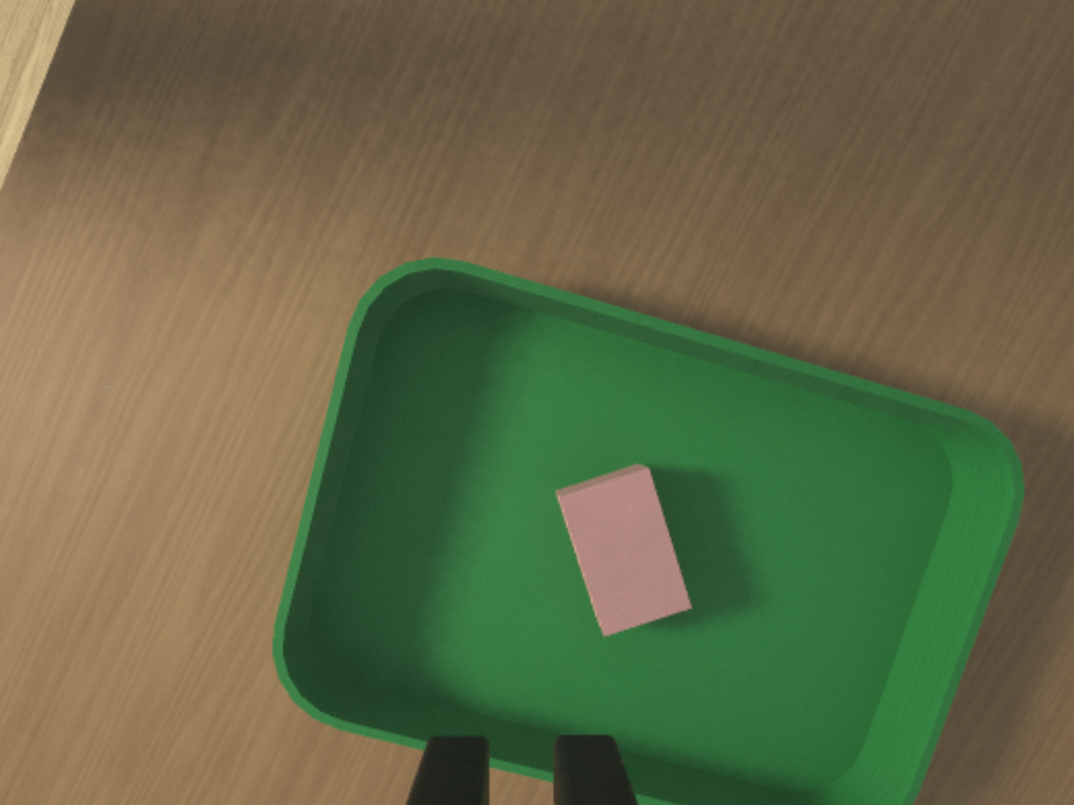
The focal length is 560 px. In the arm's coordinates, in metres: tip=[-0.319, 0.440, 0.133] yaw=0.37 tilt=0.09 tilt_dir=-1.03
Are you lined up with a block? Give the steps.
Block: at (624, 548)
Where the gripper would land: (516, 571)
Offset right in the image ≈ 0.041 m
Offset up in the image ≈ 0.014 m
Image right, in the arm's axes = (cos(yaw), sin(yaw)) = (cos(0.37), sin(0.37)) = (0.932, 0.362)
Image up, in the arm's axes = (-sin(yaw), cos(yaw)) = (-0.362, 0.932)
Move = offset right * image right + offset up * image up = 0.041 * (0.932, 0.362) + 0.014 * (-0.362, 0.932) = (0.033, 0.028) m
Goal = tip + move = (-0.319, 0.440) + (0.033, 0.028) = (-0.286, 0.468) m
Distance to move = sqrt(0.033^2 + 0.028^2) = 0.043 m
Lined up (within 0.02 m)? 0.043 >= 0.02, so no
